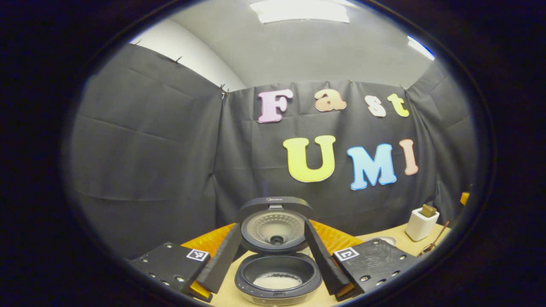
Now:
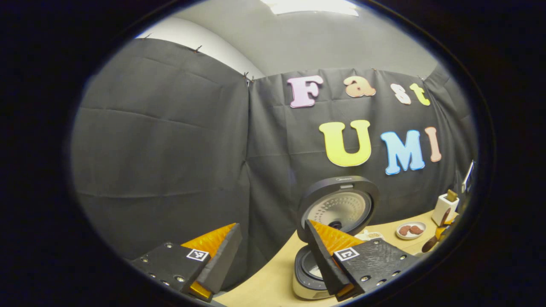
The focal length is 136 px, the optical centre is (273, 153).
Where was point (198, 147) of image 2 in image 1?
[168, 159]
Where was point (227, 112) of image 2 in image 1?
[198, 125]
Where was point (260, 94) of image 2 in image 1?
[232, 108]
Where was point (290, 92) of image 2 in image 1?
[259, 107]
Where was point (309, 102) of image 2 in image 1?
[276, 117]
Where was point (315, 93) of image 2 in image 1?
[284, 107]
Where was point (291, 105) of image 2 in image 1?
[259, 120]
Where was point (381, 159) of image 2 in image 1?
[347, 175]
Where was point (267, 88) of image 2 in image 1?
[239, 102]
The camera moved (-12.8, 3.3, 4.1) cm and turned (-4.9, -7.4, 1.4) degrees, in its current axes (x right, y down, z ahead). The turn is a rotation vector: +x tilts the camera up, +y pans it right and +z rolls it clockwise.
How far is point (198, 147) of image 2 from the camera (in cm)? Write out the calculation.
Match in image 1: (168, 159)
Lens distortion: too large to triangulate
Depth: about 67.9 cm
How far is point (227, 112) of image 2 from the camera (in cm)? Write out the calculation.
Match in image 1: (198, 125)
Lens distortion: too large to triangulate
Depth: about 93.4 cm
